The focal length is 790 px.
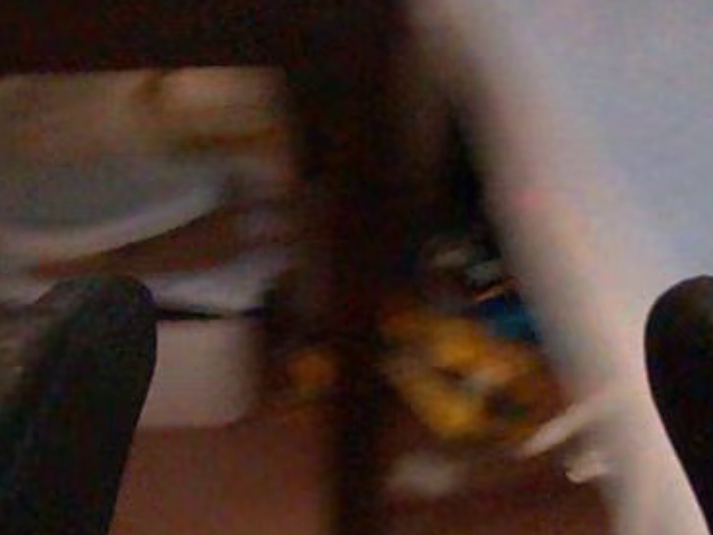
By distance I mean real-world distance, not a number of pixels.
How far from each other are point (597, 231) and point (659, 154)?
49 millimetres

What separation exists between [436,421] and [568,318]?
2.298 feet

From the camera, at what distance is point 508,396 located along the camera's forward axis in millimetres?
847

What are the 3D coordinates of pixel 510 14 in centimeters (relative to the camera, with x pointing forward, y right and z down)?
(33.8, 6.7, -11.0)

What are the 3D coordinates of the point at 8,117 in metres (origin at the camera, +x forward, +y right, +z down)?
(0.922, -0.410, -0.178)

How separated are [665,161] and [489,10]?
13.0cm

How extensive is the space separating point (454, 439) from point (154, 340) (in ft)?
2.747

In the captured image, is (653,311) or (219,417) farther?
(219,417)

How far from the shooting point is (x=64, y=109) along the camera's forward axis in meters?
0.936

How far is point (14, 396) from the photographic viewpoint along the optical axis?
0.224 feet

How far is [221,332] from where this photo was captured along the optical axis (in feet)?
2.947

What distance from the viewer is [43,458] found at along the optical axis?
68 mm

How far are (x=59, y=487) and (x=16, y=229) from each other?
0.872 m

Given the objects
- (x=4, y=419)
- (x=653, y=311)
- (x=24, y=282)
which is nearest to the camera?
(x=4, y=419)

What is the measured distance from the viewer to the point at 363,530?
34.09 inches

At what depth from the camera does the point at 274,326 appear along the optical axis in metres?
0.945

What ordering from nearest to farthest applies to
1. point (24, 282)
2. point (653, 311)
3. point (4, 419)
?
point (4, 419)
point (653, 311)
point (24, 282)

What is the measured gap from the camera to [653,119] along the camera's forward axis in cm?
26.7

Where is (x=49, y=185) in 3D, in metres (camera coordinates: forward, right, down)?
(0.910, -0.356, -0.097)

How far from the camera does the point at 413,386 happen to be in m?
0.882

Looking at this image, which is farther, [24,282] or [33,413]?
[24,282]

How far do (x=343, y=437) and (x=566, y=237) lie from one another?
59.7 centimetres

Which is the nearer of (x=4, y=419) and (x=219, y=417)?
(x=4, y=419)
